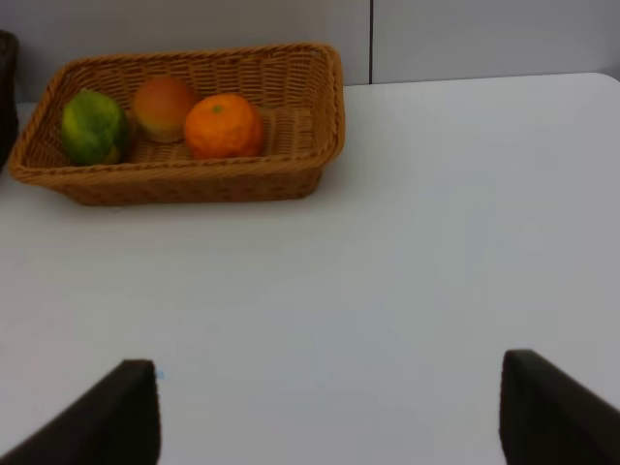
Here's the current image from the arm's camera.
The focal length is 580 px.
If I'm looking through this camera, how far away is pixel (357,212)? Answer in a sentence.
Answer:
Measured from the camera, pixel (357,212) is 53.5 cm away.
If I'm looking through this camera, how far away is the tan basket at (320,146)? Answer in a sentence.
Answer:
Measured from the camera, the tan basket at (320,146) is 54.4 cm away.
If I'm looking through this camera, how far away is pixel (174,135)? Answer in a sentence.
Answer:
Measured from the camera, pixel (174,135) is 60.1 cm away.
